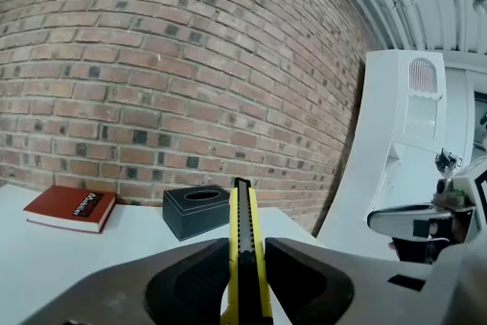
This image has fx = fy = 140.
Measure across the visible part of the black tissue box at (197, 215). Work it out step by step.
Actual span ≈ 14.1 cm
Edge pixels: (193, 186), (200, 234)
Span in the image = √((200 − 193)² + (234 − 186)²) = 49 px
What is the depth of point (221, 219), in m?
0.426
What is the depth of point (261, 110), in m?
0.531
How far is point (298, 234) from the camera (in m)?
0.489
